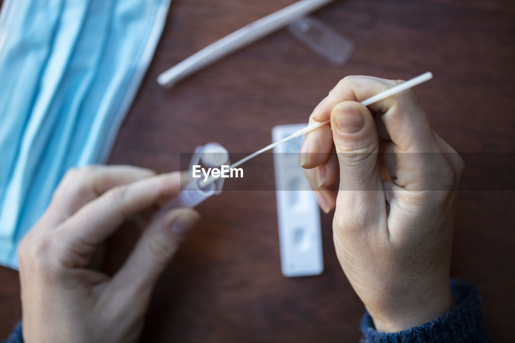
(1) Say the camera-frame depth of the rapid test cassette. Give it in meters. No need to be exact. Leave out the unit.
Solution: 0.21
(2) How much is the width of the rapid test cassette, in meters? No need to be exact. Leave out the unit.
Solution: 0.02
